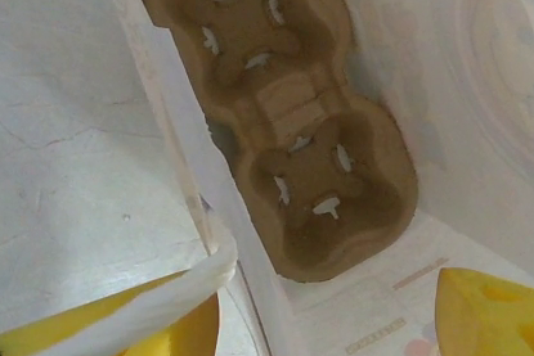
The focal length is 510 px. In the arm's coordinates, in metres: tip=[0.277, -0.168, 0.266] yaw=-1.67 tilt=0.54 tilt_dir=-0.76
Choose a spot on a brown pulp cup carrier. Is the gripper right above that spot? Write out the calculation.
Brown pulp cup carrier: pixel (285, 109)
Going straight down, the gripper lands at: (191, 146)
Gap right in the image ≈ 0.056 m
Gap up in the image ≈ 0.023 m
Image right, in the arm's axes = (cos(yaw), sin(yaw)) = (cos(-1.67), sin(-1.67)) = (-0.099, -0.995)
Image up, in the arm's axes = (-sin(yaw), cos(yaw)) = (0.995, -0.099)
Move = gap right * image right + gap up * image up = 0.056 * (-0.099, -0.995) + 0.023 * (0.995, -0.099) = (0.017, -0.058) m
Goal = tip + move = (0.277, -0.168) + (0.017, -0.058) = (0.294, -0.226) m
Distance to move = sqrt(0.017^2 + (-0.058)^2) = 0.060 m
Lined up (within 0.02 m)? 0.060 >= 0.02, so no
